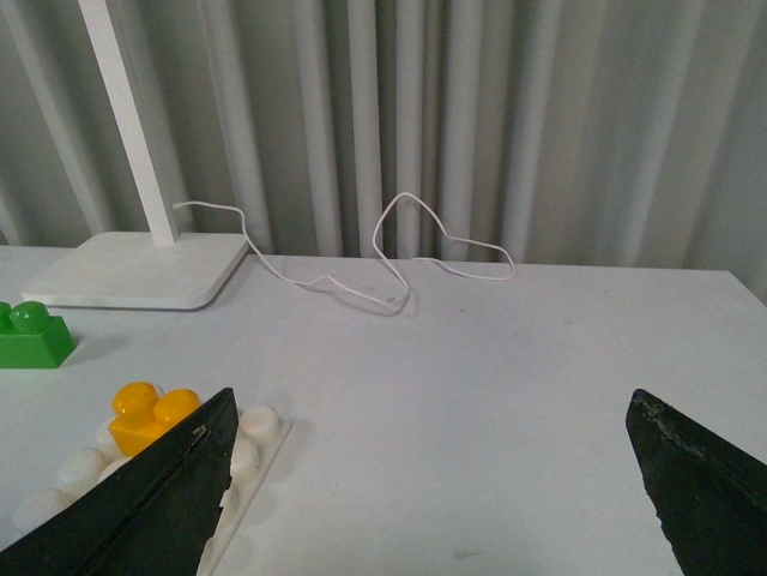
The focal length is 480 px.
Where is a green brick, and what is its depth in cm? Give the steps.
Location: (36, 339)
Edges: (37, 303), (37, 367)
Size in the image = 367 - 303 = 64 px
Real size ≈ 5.8 cm
Distance = focal length * real size / size in the image = 480 * 5.8 / 64 = 43.5 cm
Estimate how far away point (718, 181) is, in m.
0.54
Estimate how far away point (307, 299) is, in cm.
50.6
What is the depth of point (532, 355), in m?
0.42
